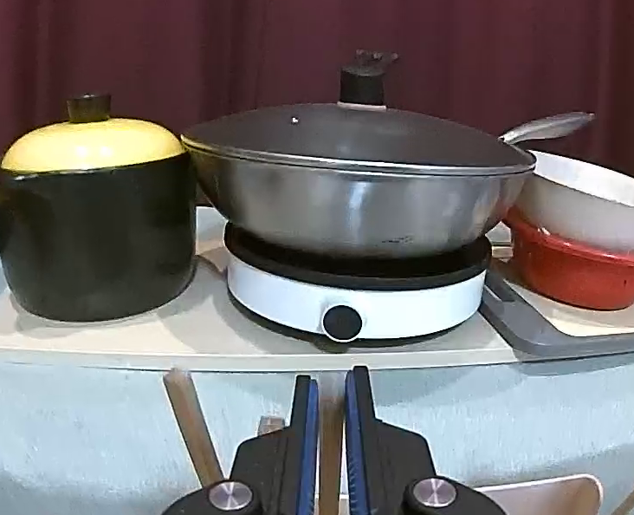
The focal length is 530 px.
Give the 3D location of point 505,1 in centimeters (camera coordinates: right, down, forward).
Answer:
(31.1, -42.7, 77.1)

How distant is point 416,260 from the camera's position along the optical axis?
42.2cm

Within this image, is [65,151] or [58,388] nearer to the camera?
[58,388]

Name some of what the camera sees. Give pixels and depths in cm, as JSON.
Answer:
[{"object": "white hotplate", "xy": [359, 296], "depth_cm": 40.6}, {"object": "lidded wok", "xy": [359, 187], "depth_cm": 36.9}, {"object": "red colander", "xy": [584, 265], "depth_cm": 48.4}, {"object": "white bowl", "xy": [601, 209], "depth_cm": 44.7}, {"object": "black pot", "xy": [93, 222], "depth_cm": 43.3}]

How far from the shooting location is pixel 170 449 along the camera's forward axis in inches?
14.46

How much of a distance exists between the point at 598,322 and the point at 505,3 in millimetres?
566

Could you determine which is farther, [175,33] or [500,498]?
[175,33]

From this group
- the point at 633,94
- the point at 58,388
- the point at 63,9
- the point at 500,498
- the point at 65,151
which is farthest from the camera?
the point at 633,94

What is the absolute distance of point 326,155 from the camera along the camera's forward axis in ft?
1.19

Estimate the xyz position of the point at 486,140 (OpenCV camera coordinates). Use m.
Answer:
(0.152, -0.106, 0.453)

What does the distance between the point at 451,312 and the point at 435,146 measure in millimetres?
142

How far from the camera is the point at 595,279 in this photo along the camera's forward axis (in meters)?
0.49

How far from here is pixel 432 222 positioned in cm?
39.2

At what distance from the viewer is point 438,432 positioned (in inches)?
15.25

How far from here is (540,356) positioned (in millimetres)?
452

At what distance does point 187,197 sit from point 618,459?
1.547ft

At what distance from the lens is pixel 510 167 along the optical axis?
39.4 centimetres

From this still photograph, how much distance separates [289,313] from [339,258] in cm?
6.0
